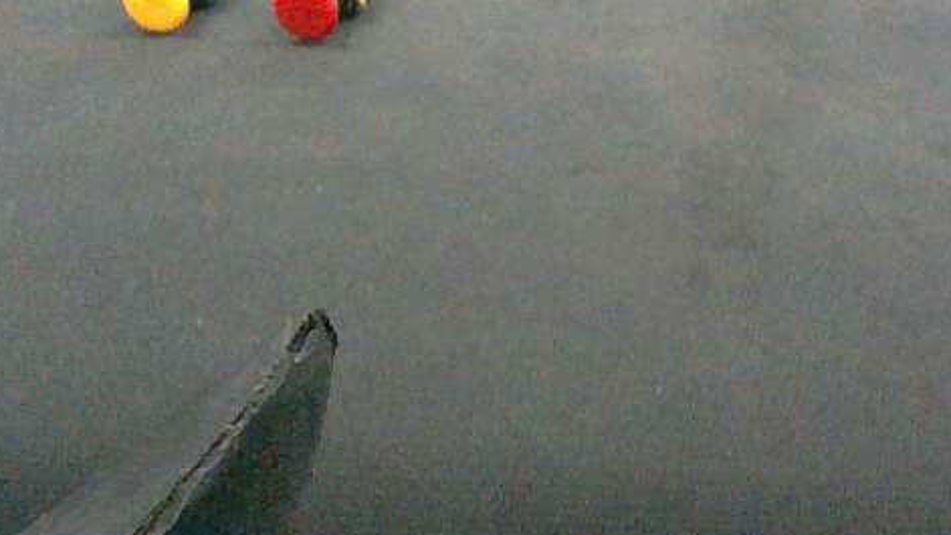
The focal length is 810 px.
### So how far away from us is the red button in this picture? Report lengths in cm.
48.8 cm

